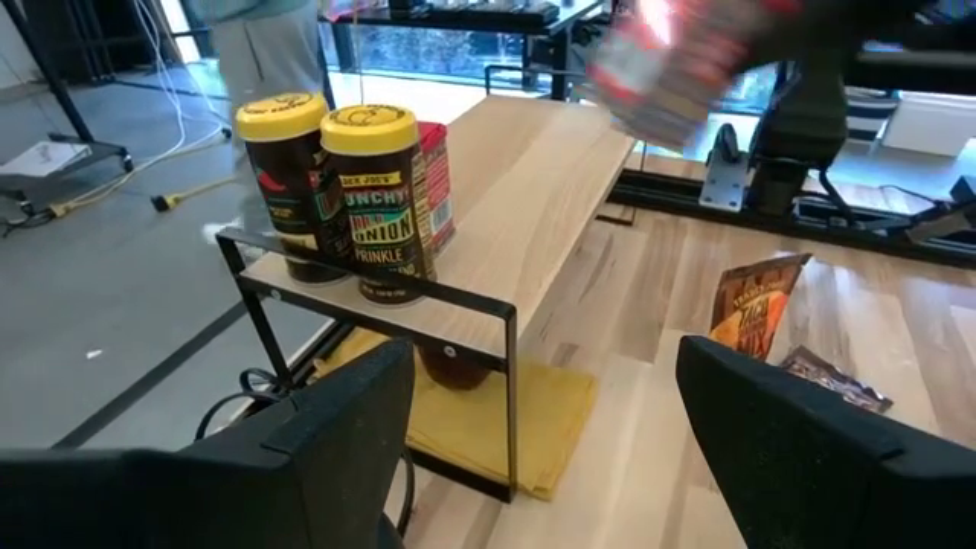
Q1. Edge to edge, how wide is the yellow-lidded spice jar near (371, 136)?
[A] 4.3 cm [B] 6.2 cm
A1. [A] 4.3 cm

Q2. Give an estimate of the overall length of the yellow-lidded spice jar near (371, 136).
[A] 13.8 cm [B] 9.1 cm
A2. [B] 9.1 cm

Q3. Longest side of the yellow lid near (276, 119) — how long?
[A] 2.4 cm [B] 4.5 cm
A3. [B] 4.5 cm

